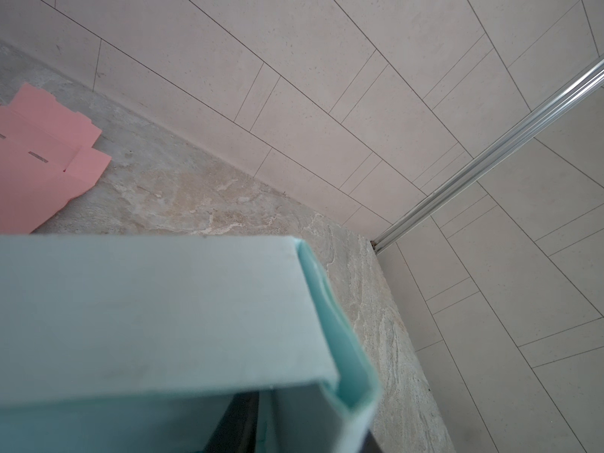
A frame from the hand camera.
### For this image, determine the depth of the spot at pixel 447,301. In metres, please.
About 0.647 metres.

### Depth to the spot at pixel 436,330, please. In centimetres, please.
Its depth is about 63.9 centimetres.

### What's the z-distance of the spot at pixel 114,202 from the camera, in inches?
Roughly 13.0 inches from the viewpoint.

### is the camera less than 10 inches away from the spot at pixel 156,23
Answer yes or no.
no

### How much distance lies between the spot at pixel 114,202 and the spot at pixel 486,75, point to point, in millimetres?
I'd say 722 millimetres.

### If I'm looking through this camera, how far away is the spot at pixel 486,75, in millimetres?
571 millimetres.

